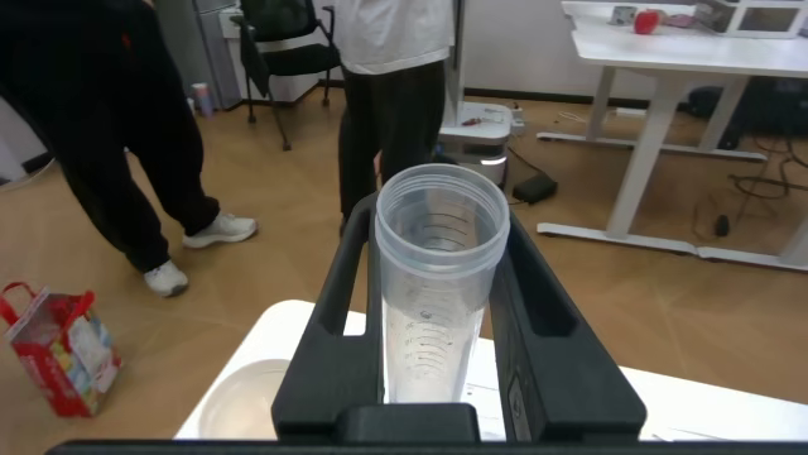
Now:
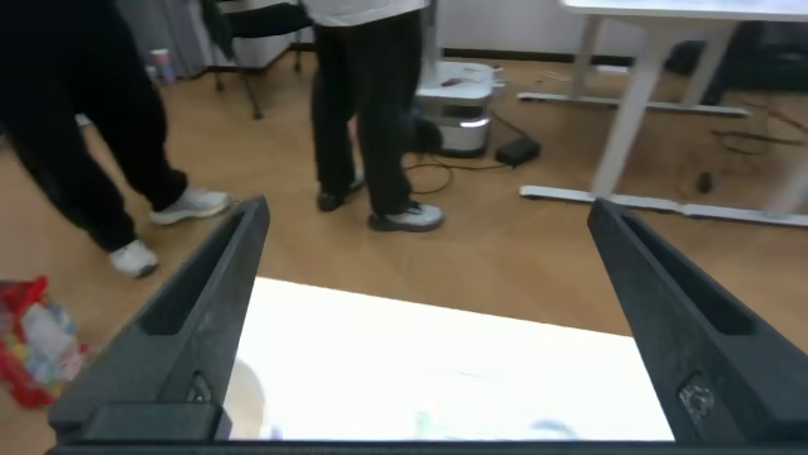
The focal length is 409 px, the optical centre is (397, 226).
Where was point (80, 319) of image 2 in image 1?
[116, 333]
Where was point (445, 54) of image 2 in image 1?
[466, 94]
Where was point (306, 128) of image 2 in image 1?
[331, 160]
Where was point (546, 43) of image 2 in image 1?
[564, 85]
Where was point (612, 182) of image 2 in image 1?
[628, 222]
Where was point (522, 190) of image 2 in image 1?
[538, 227]
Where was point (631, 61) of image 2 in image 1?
[648, 105]
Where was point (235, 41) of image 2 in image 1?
[270, 78]
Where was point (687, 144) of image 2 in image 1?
[704, 187]
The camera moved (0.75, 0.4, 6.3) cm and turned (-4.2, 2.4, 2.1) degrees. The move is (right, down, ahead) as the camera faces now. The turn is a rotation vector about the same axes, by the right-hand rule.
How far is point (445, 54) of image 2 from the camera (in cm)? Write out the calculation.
In image 1: (466, 94)
Lens distortion: small
Corrected for the turn = (466, 94) rotated by (4.2, -2.4, -2.1) degrees = (445, 59)
Shift in y = 59 - 54 = 5 px, too small to triangulate
Depth by eye ≈ 302.9 cm
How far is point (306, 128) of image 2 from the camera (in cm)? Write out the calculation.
In image 1: (331, 160)
Lens distortion: small
Corrected for the turn = (331, 160) rotated by (4.2, -2.4, -2.1) degrees = (309, 131)
Shift in x = 309 - 306 = 3 px, too small to triangulate
Depth by eye ≈ 210.6 cm
